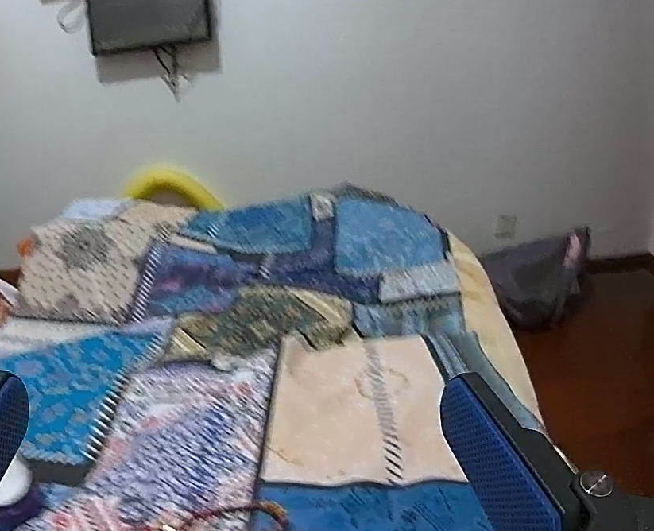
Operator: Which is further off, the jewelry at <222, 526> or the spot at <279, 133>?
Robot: the spot at <279, 133>
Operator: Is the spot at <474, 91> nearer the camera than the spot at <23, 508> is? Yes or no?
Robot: no
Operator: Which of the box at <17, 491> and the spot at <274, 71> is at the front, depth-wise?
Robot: It's the box at <17, 491>.
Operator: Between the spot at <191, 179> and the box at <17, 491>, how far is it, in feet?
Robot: Roughly 4.6 feet in a straight line.
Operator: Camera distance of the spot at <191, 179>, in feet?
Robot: About 5.3 feet from the camera.
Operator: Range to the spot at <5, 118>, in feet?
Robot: About 4.6 feet.
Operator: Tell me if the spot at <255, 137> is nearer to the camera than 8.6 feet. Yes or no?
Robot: yes
